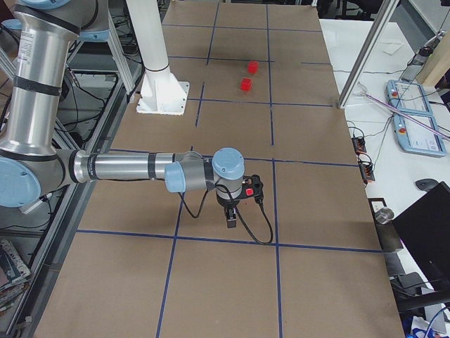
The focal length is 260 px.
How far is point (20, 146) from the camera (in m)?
0.559
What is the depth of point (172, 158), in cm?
74.3
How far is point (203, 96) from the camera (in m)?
1.499
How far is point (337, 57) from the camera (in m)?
1.909
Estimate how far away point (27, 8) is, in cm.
50.2
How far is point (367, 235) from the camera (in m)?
1.030
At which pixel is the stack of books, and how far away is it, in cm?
(19, 277), 154.5 cm
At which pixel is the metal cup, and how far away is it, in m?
(383, 215), 1.086 m
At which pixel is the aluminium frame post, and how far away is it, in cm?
(384, 12), 102.3 cm
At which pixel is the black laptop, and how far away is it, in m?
(424, 227), 0.858 m
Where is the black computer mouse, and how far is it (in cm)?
(426, 184), 125.9 cm
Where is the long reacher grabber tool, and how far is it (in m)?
(380, 101), 1.620 m
